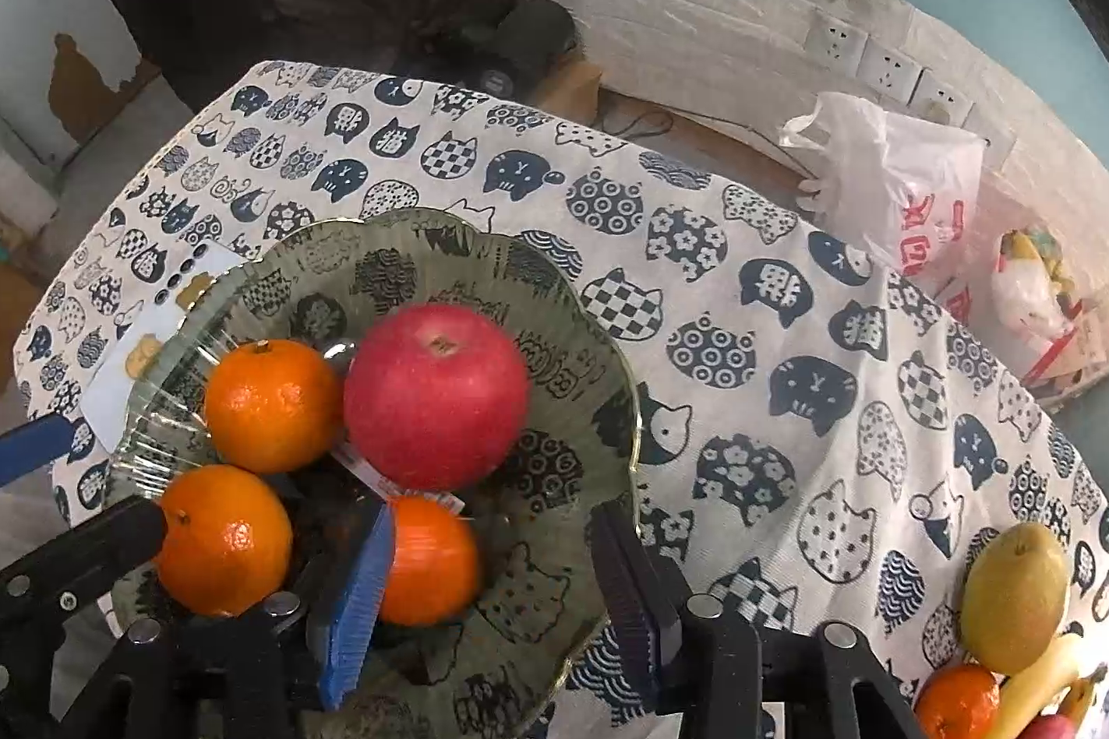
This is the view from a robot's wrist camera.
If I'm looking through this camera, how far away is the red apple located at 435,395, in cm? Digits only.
16.6
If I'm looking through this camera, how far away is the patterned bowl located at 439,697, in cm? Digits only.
16.9
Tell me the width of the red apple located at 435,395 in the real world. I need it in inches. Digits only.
2.7
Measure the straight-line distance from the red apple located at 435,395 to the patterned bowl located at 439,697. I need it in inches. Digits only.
4.9
